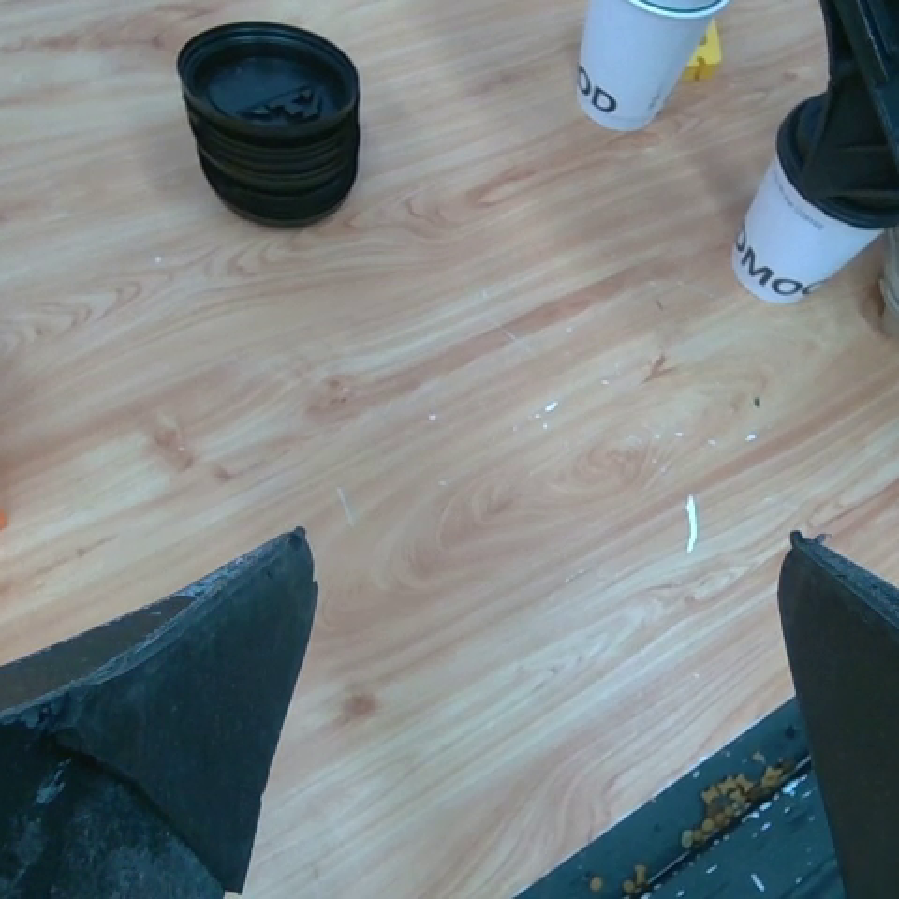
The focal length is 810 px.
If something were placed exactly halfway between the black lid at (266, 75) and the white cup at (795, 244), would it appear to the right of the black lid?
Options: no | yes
yes
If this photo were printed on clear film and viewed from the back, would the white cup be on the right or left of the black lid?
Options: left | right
left
